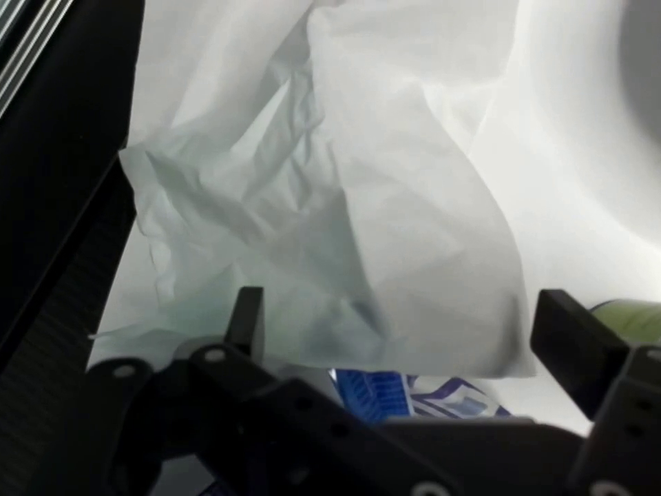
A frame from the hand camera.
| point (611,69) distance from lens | 0.228 m |
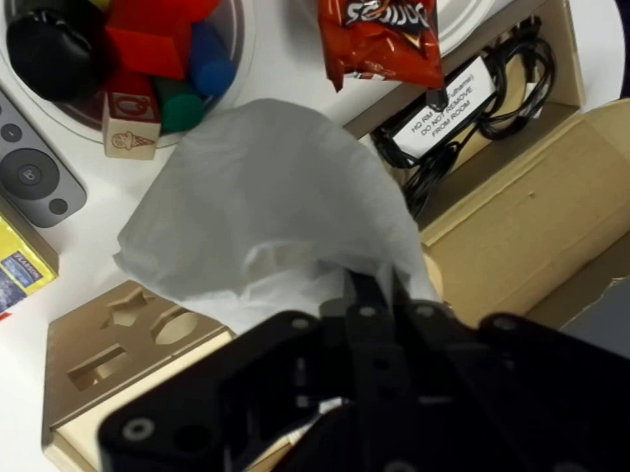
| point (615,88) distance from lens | 0.568 m |
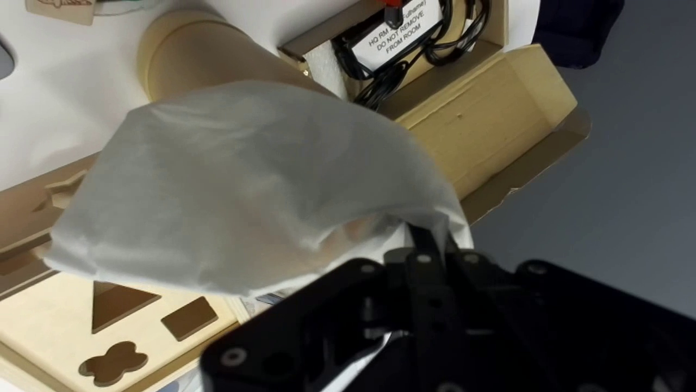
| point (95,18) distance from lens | 0.287 m |
